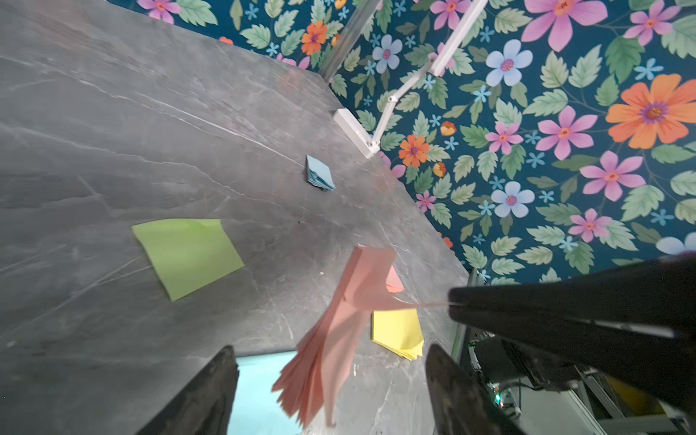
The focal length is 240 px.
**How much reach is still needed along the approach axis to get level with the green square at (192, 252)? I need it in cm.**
14

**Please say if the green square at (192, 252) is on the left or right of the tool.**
left

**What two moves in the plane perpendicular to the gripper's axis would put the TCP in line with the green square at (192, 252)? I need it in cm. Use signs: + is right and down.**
[-14, 5]

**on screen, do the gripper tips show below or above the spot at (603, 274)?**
below

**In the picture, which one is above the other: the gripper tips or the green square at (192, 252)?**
the green square at (192, 252)

